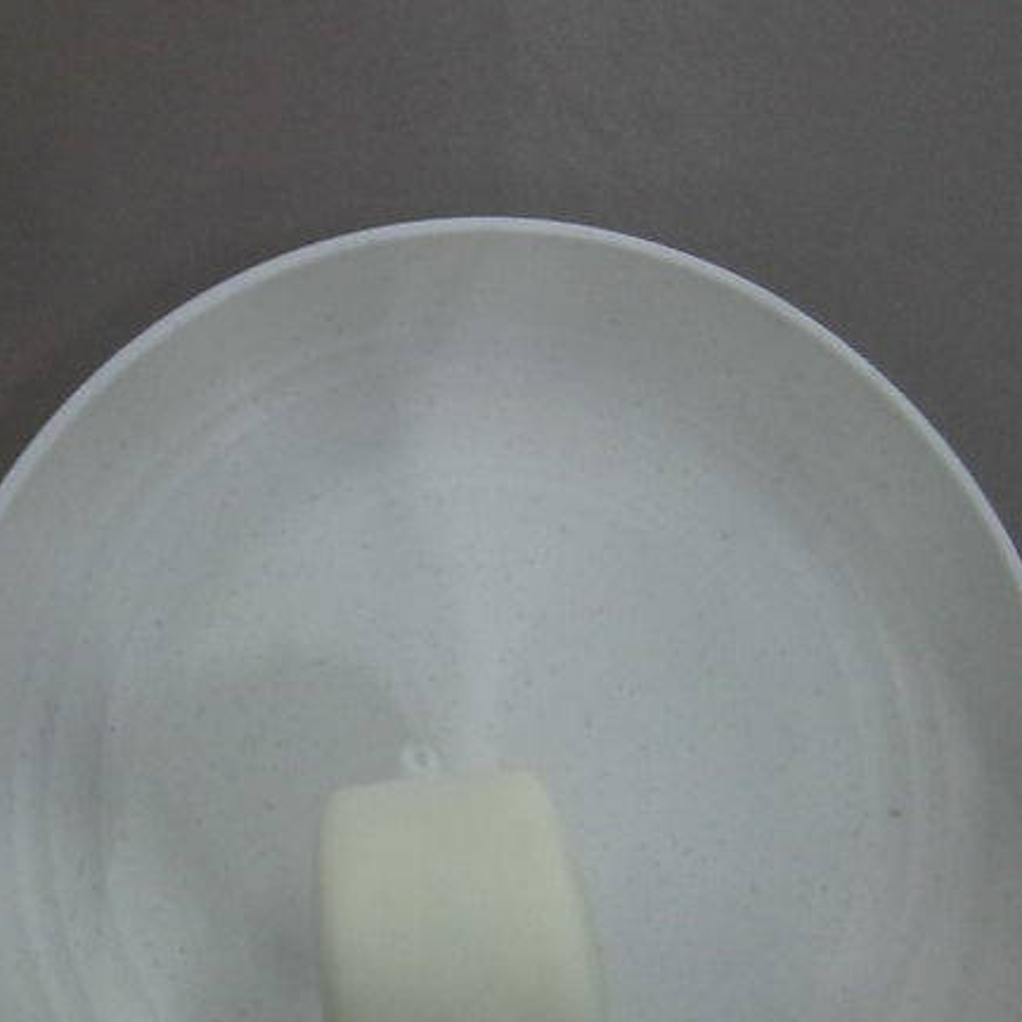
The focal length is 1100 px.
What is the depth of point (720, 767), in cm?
21.1
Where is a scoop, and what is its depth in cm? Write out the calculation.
Position in the image: (460, 956)
Edge pixels: (319, 960), (595, 940)
Apparent span = sqrt((595 - 319)^2 + (960 - 940)^2) = 277 px
Actual span: about 3.1 cm
Depth = focal length * actual span / apparent span = 1100 * 3.1 / 277 = 12.3 cm
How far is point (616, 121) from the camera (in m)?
0.23
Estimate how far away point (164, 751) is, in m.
0.20
